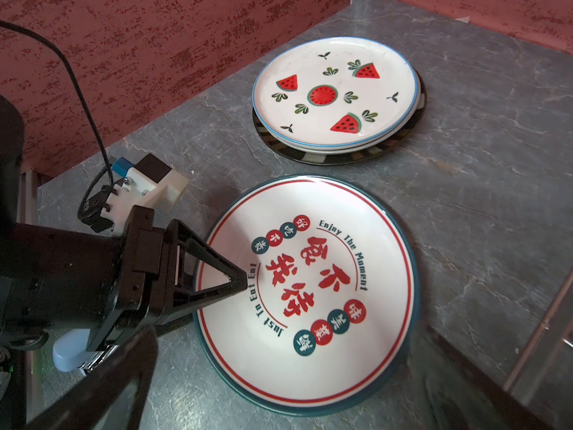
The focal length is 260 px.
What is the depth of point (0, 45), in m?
0.335
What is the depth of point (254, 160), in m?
0.350
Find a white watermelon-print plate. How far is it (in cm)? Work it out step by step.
Pixel: (335, 92)
Edges: (255, 111), (416, 76)
Apparent size = √((416 - 255)² + (111 - 76)²) = 165 px
True size ≈ 20.4 cm
Depth = focal length × true size / apparent size = 260 × 20.4 / 165 = 32.1 cm
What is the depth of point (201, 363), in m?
0.230
